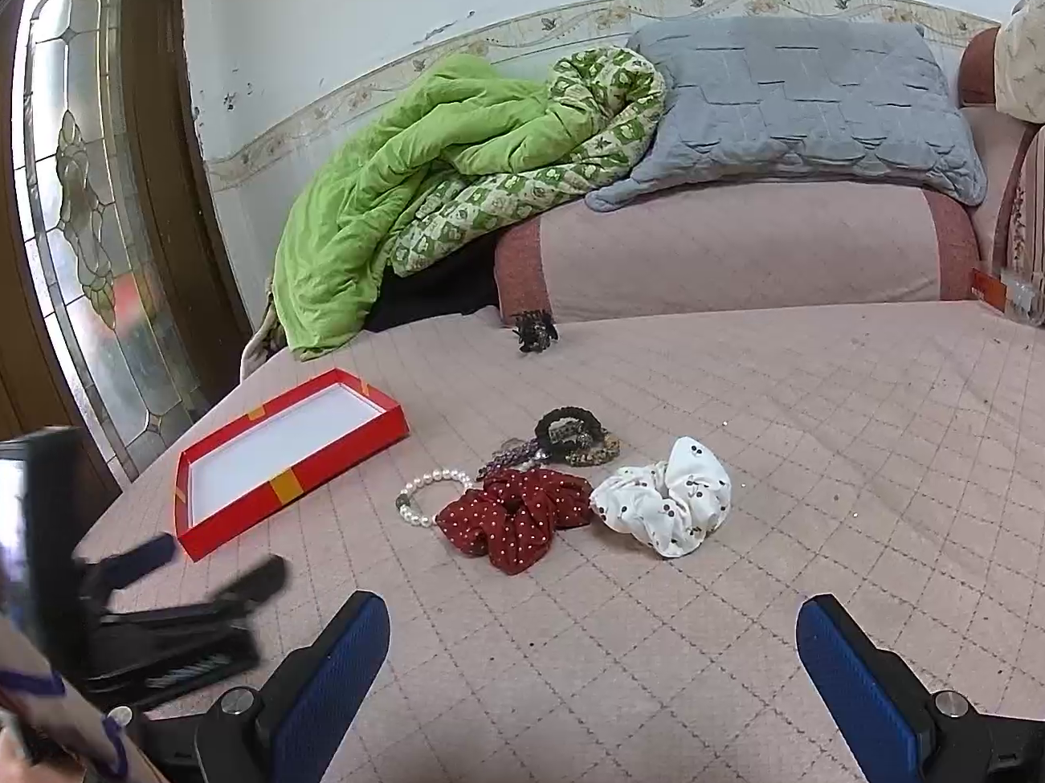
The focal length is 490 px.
Q: which direction does the white scrunchie located at (675, 503) need to be dragged to reach the red dotted scrunchie located at (510, 517), right or left?
A: left
Q: Which is it in the photo: is the grey pillow located at (769, 97) up or down from the white scrunchie located at (675, 503)?
A: up
Q: Is the red dotted scrunchie located at (510, 517) slimmer than 50 mm? (yes/no)
A: no
Q: If the red dotted scrunchie located at (510, 517) stays put, which way does the grey pillow located at (769, 97) go to reach it, right or left?
A: left
Q: Which way does the red dotted scrunchie located at (510, 517) have to go in the picture to reach the grey pillow located at (769, 97)? Up or down?
A: up
